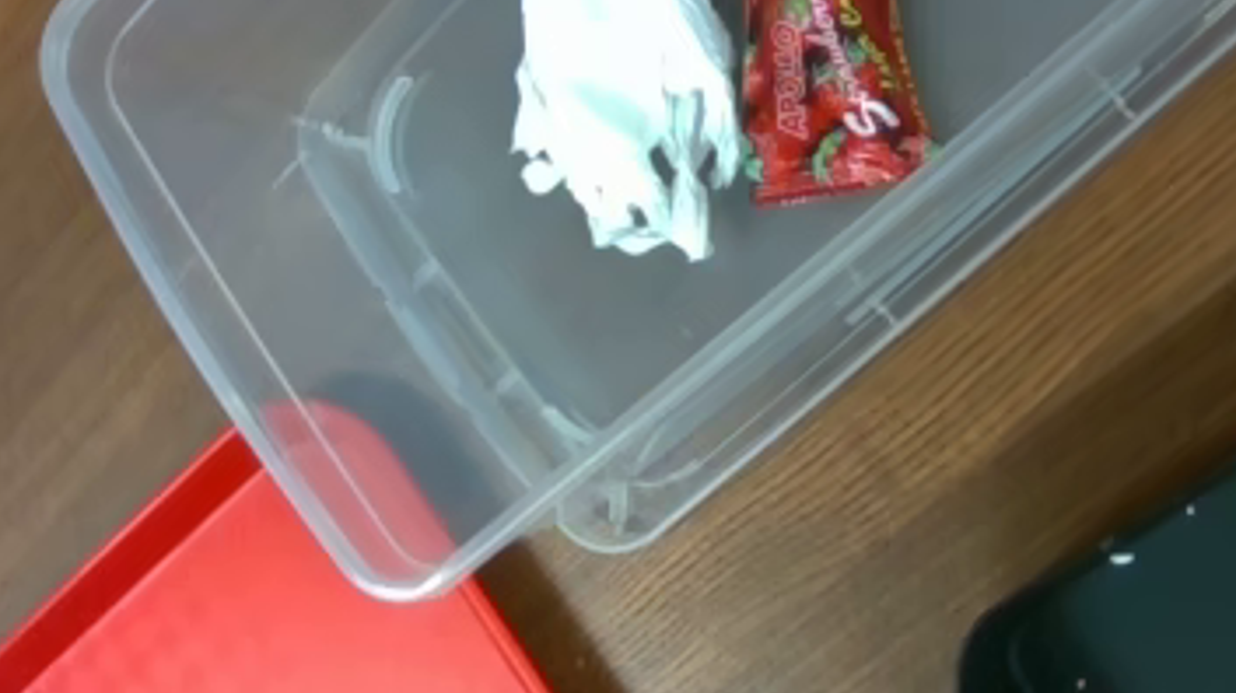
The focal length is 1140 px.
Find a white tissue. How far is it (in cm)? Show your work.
Pixel: (625, 61)
Opposite edges: (524, 61), (730, 72)
Apparent size = sqrt((730 - 524)^2 + (72 - 61)^2) = 206 px
Actual size: about 6.1 cm
Depth = focal length * actual size / apparent size = 1140 * 6.1 / 206 = 33.8 cm
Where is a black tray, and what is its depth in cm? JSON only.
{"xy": [1122, 684], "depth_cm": 30.5}
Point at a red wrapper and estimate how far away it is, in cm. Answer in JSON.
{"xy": [835, 120], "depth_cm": 31.1}
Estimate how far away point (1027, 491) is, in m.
0.315
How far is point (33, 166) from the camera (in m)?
0.426
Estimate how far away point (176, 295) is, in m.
0.276
